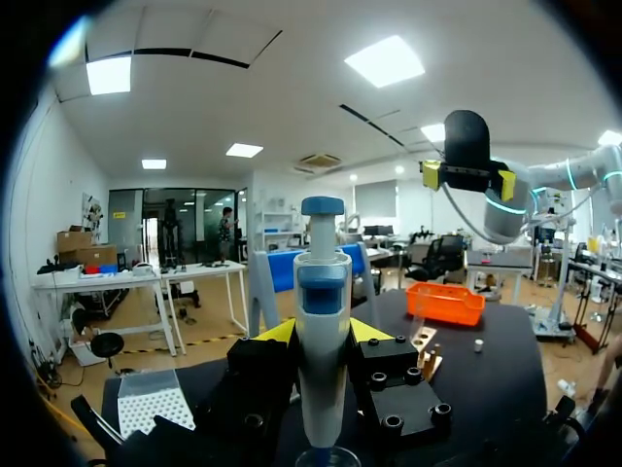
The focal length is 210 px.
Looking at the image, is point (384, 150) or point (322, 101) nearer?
point (322, 101)

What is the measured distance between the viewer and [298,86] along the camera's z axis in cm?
178.8

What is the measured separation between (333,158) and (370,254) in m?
2.756

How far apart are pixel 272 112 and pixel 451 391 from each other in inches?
119.54

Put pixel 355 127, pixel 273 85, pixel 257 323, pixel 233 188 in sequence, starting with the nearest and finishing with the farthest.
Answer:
1. pixel 257 323
2. pixel 273 85
3. pixel 355 127
4. pixel 233 188

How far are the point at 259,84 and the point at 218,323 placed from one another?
2745mm

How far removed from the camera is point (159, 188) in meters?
4.270

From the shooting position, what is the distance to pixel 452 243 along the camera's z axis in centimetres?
293.5

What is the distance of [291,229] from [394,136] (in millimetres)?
3473

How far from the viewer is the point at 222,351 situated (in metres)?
1.526

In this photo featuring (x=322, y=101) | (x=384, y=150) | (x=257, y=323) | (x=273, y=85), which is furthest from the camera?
(x=384, y=150)

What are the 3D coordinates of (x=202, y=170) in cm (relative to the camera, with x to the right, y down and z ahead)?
(-302.2, -185.8, 443.5)

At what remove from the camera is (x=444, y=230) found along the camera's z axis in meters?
4.680

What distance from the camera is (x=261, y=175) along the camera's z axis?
5025 millimetres

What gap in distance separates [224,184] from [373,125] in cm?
465.8

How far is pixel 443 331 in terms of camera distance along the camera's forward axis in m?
0.510

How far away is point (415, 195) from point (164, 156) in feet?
20.547

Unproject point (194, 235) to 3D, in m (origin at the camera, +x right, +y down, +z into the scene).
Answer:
(-3.530, -0.207, 5.032)

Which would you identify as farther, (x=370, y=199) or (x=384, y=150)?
(x=370, y=199)

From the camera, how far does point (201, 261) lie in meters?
5.159

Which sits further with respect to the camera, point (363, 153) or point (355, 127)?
point (363, 153)

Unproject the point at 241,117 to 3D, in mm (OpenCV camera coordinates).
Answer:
(-1107, -1762, 2344)

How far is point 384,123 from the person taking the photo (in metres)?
2.604
